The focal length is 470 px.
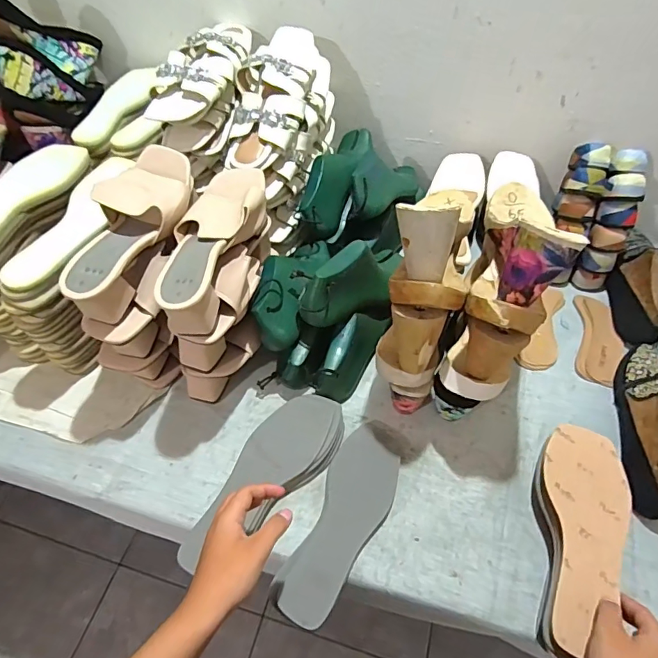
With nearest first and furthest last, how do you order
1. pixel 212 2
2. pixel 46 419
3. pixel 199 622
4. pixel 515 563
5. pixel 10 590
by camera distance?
pixel 199 622 → pixel 515 563 → pixel 46 419 → pixel 212 2 → pixel 10 590

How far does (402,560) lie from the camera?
0.547 metres

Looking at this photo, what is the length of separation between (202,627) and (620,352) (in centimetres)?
66.9

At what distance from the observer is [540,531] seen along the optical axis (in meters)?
0.564

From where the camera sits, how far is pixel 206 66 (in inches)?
25.20

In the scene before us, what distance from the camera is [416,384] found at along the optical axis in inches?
22.12

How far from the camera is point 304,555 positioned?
0.539 meters

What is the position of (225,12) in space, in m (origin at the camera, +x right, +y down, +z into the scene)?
(-0.164, -0.502, 0.739)

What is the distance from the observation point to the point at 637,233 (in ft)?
2.718

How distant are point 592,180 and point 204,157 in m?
0.580

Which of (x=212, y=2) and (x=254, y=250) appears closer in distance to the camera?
(x=254, y=250)

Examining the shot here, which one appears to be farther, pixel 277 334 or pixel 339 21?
pixel 339 21

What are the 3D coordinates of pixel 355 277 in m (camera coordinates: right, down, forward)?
(0.036, -0.069, 0.620)

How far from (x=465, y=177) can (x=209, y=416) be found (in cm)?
56.7

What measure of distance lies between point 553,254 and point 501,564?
14.47 inches

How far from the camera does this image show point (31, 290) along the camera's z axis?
0.536m

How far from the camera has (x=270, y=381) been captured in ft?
2.247

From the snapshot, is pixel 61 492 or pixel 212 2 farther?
pixel 212 2

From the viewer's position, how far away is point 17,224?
0.600m

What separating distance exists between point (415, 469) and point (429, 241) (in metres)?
0.322

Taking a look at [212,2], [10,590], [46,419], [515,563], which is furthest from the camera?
[10,590]

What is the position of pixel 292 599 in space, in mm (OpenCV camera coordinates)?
(-39, 289, 499)

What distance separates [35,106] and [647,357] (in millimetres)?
1023
